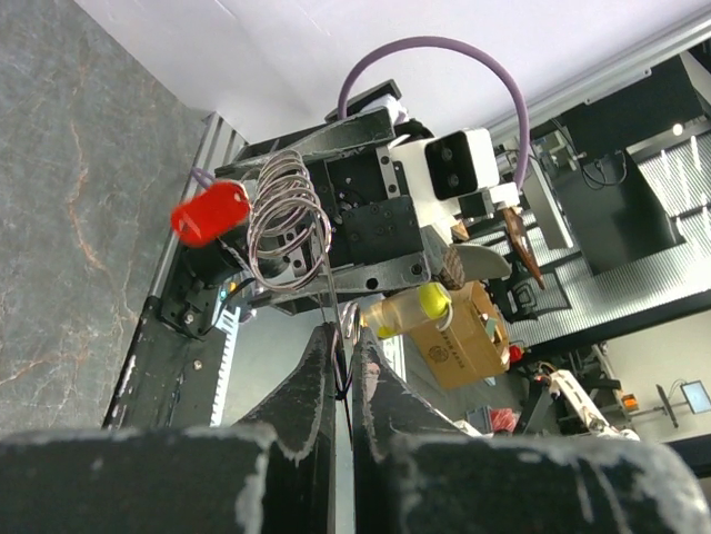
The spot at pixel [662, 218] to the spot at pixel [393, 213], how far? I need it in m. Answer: 4.325 metres.
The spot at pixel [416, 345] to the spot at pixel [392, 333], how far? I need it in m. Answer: 2.293 metres.
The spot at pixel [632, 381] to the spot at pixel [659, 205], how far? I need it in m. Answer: 1.545 metres.
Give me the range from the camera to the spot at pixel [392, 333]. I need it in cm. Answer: 91.2 centimetres.
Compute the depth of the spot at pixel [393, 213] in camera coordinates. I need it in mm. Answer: 320 millimetres.
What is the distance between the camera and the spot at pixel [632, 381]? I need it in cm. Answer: 423.0 centimetres.
